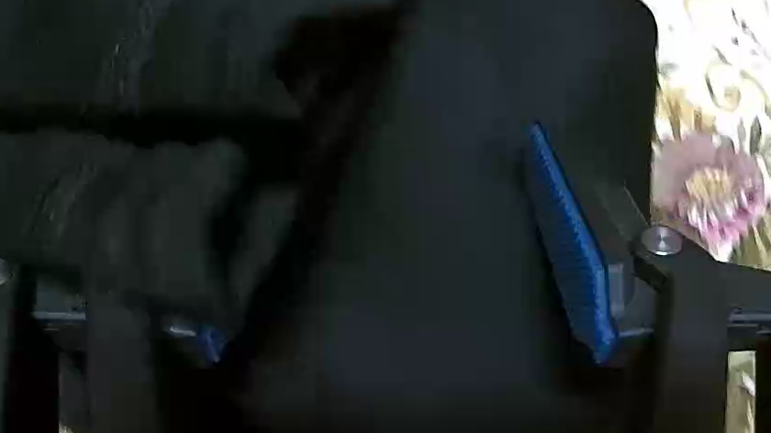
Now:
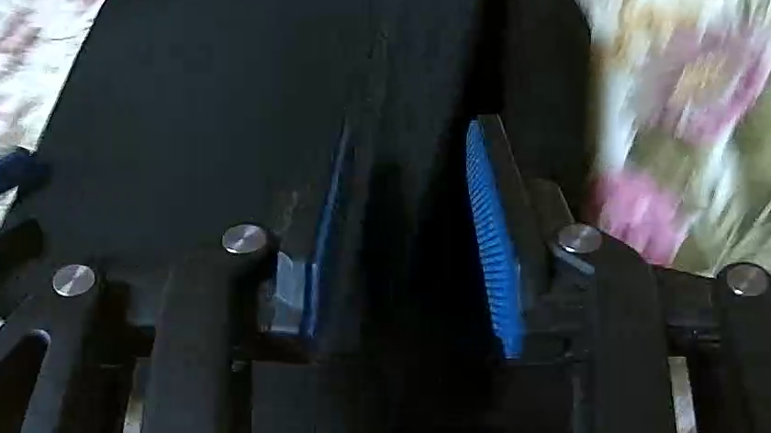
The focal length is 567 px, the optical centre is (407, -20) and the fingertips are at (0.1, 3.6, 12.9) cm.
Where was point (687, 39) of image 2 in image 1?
[704, 137]
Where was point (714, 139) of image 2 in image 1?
[719, 242]
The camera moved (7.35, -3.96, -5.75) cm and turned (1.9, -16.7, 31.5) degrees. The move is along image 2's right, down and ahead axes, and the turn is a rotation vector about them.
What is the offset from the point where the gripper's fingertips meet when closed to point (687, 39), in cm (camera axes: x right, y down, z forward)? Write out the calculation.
Same point in image 1: (704, 137)
Lens distortion: too large to triangulate
Depth by eye ≈ 21.1 cm
Right of the camera ≈ 11.4 cm
Down from the camera ≈ 2.4 cm
Offset = (right, down, depth) − fingertips = (11.4, 2.4, 21.1) − (0.1, 3.6, 12.9) = (11.3, -1.2, 8.2) cm
Between the fingers? no
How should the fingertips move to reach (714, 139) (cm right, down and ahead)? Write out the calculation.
Same point in image 1: (719, 242)
Lens distortion: too large to triangulate
Depth by eye ≈ 17.4 cm
Right of the camera ≈ 10.9 cm
Down from the camera ≈ 5.7 cm
Offset = (right, down, depth) − fingertips = (10.9, 5.7, 17.4) − (0.1, 3.6, 12.9) = (10.8, 2.1, 4.5) cm
Between the fingers? no
